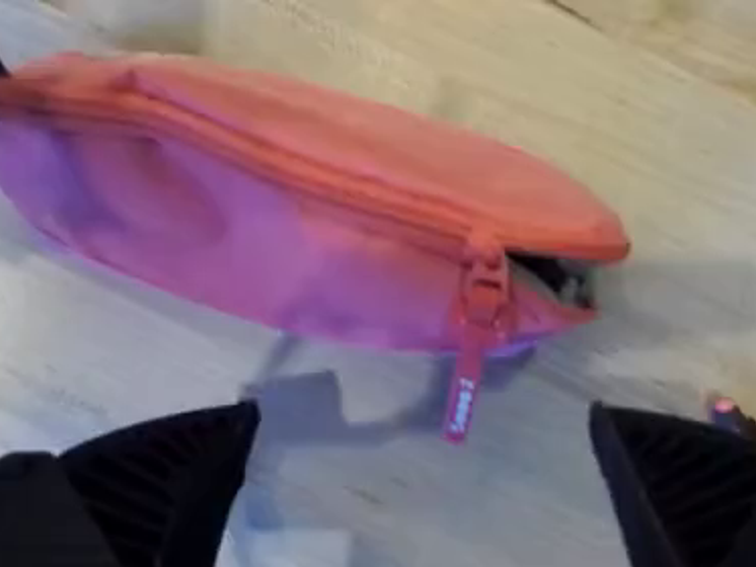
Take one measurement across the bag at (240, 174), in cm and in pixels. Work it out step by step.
Actual size ≈ 17.2 cm
Opposite edges: (24, 67), (558, 331)
Size in the image = √((558 - 24)² + (331 - 67)²) = 596 px
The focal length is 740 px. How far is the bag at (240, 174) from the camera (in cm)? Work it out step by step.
Depth = focal length · actual size / size in the image = 740 · 17.2 / 596 = 21.4 cm
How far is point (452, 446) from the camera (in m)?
0.30
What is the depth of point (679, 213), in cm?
29.8
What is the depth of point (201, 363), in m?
0.30
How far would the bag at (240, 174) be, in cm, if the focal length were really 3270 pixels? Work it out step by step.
Depth = focal length · actual size / size in the image = 3270 · 17.2 / 596 = 94.4 cm
